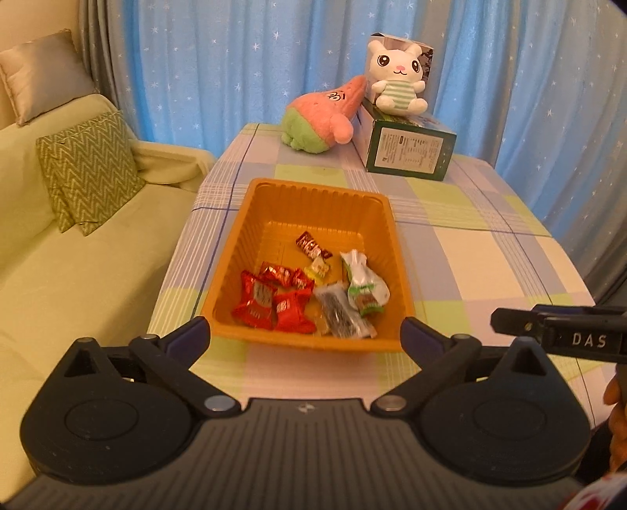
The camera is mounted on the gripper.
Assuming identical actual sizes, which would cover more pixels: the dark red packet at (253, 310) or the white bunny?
the dark red packet

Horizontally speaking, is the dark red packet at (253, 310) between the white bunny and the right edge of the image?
no

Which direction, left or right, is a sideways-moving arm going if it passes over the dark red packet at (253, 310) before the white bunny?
right

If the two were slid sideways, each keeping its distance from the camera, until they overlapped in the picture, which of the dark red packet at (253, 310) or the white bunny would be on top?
the dark red packet

